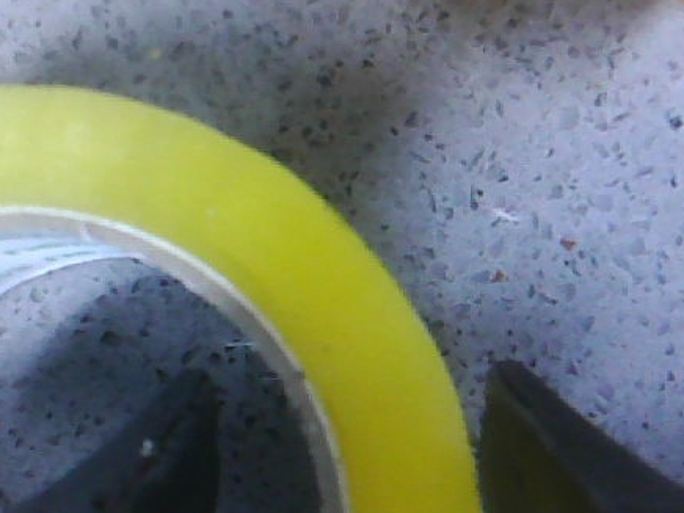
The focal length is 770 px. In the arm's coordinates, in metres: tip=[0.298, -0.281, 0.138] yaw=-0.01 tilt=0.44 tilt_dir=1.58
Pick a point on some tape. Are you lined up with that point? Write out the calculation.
Tape: pixel (251, 223)
Going straight down, the gripper lands at: (341, 458)
Error right in the image ≈ -0.011 m
Error up in the image ≈ 0.032 m
Image right, in the arm's axes = (cos(yaw), sin(yaw)) = (cos(-0.01), sin(-0.01)) = (1.000, -0.010)
Image up, in the arm's axes = (-sin(yaw), cos(yaw)) = (0.010, 1.000)
Move = error right · image right + error up · image up = -0.011 · (1.000, -0.010) + 0.032 · (0.010, 1.000) = (-0.011, 0.032) m
Goal = tip + move = (0.298, -0.281) + (-0.011, 0.032) = (0.287, -0.249) m
Distance to move = √((-0.011)² + 0.032²) = 0.034 m
Lined up (within 0.02 m)? 0.034 ≥ 0.02, so no
